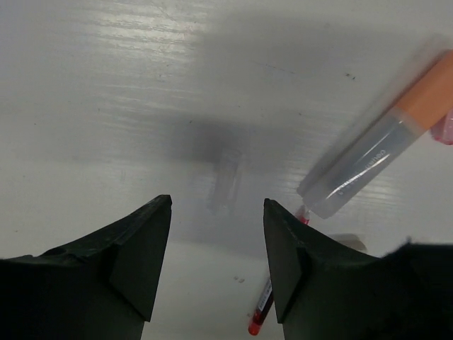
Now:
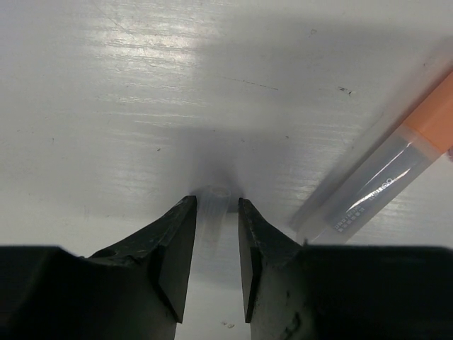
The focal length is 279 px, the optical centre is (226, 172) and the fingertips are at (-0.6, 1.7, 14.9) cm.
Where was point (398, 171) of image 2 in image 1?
[390, 144]
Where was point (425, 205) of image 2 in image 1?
[409, 175]
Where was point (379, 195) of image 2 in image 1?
[372, 167]
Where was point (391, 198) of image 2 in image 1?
[381, 169]
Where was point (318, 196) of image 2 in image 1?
[321, 166]
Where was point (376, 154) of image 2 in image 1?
[373, 131]
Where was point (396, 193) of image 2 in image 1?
[386, 164]
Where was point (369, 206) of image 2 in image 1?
[364, 175]
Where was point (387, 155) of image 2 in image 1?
[382, 132]
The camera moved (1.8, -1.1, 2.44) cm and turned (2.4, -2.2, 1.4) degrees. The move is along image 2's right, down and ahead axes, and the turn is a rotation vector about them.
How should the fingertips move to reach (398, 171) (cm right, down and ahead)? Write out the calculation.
In image 1: (390, 144)
Lens distortion: small
Without the rotation = (390, 144) rotated by (-2.4, 2.2, -1.4) degrees = (404, 151)
Parallax in y = 151 − 171 = -20 px
Pixels from centre = 151 − 172 = -21 px
Depth = (focal length × move down − pixels from centre × move ahead) ÷ parallax = (279 × (-1.1) − (-21) × 2.44) ÷ (-20) = (-306.9 − (-51.24)) ÷ (-20) = -255.66 ÷ (-20) = 12.8 cm
Right of the camera = (x − centre x) × depth ÷ focal length = (398 − 226) × 12.8 ÷ 279 = 7.9 cm
Down from the camera = (y − centre y) × depth ÷ focal length = (171 − 172) × 12.8 ÷ 279 = 0.0 cm
Offset = (right, down, depth) − fingertips = (7.9, 0.0, 12.8) − (-0.6, 1.7, 14.9) = (8.5, -1.7, -2.1) cm
Between the fingers? no
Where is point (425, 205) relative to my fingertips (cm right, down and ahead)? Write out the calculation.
In image 1: (409, 175)
Lens distortion: small
Without the rotation = (409, 175) rotated by (-2.4, 2.2, -1.4) degrees = (425, 182)
Parallax in y = 182 − 205 = -23 px
Pixels from centre = 182 − 172 = 10 px
Depth = (focal length × move down − pixels from centre × move ahead) ÷ parallax = (279 × (-1.1) − 10 × 2.44) ÷ (-23) = (-306.9 − 24.4) ÷ (-23) = -331.3 ÷ (-23) = 14.4 cm
Right of the camera = (x − centre x) × depth ÷ focal length = (425 − 226) × 14.4 ÷ 279 = 10.3 cm
Down from the camera = (y − centre y) × depth ÷ focal length = (205 − 172) × 14.4 ÷ 279 = 1.7 cm
Offset = (right, down, depth) − fingertips = (10.3, 1.7, 14.4) − (-0.6, 1.7, 14.9) = (10.9, 0.0, -0.5) cm
Between the fingers? no
